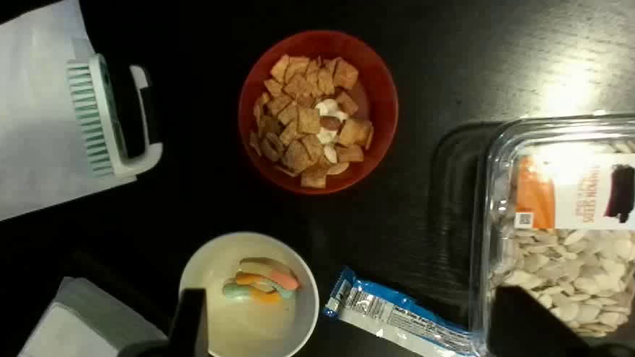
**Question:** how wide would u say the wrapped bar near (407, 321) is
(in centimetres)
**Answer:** Close to 3.9 centimetres.

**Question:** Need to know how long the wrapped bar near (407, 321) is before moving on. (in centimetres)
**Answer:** I'd put the wrapped bar near (407, 321) at 13.1 centimetres.

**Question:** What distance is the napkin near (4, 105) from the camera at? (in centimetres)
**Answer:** It's roughly 50.3 centimetres from the lens.

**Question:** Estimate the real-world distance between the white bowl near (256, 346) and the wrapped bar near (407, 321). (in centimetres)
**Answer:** Straight line: 13.3 centimetres.

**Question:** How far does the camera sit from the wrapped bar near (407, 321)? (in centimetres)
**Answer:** Somewhere near 45.9 centimetres.

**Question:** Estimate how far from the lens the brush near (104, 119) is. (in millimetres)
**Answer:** It's about 449 millimetres away.

